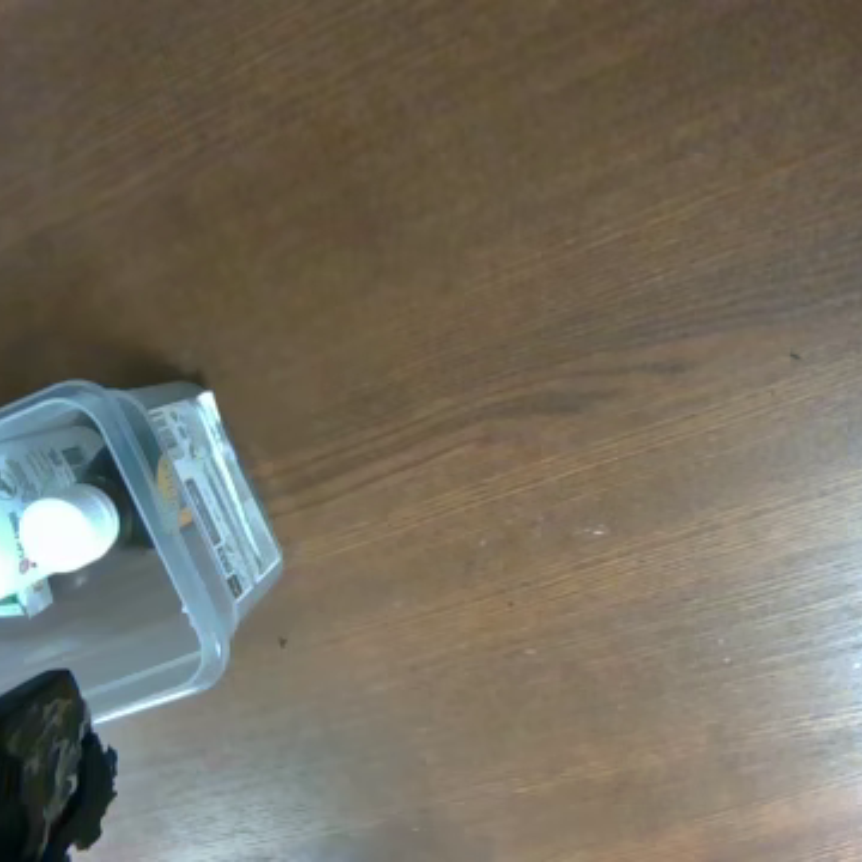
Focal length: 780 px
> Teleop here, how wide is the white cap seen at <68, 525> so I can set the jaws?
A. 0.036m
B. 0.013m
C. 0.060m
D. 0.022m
A
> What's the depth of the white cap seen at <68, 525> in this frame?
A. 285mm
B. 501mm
A
